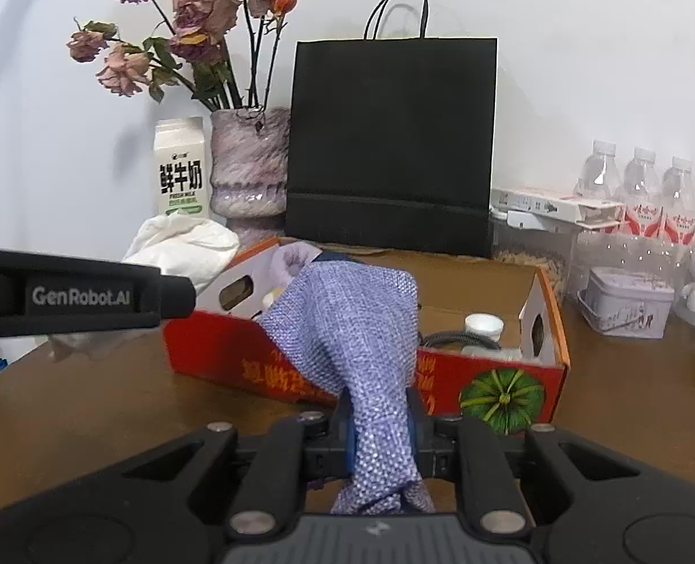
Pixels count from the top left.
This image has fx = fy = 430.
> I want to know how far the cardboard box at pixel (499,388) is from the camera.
264 mm
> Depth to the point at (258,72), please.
614 mm
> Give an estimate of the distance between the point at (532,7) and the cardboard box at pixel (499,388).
517 mm
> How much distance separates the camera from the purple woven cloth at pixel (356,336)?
137 mm
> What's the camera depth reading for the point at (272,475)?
70 mm
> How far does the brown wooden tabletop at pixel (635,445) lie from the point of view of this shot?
258 mm
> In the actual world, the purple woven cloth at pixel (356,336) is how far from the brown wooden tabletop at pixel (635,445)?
274 mm
